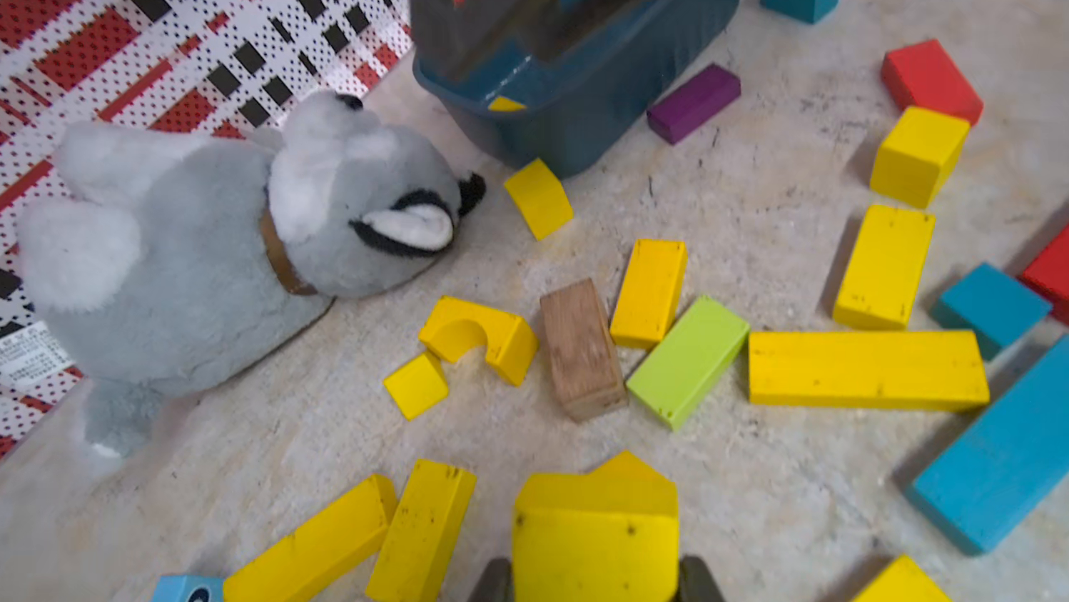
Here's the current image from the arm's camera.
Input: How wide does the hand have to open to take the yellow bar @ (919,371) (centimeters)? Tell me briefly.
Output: Side to side, the width of the yellow bar @ (919,371) is about 3.1cm.
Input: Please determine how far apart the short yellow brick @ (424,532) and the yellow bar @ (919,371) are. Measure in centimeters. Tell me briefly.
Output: Going straight from the short yellow brick @ (424,532) to the yellow bar @ (919,371) covers 23.1cm.
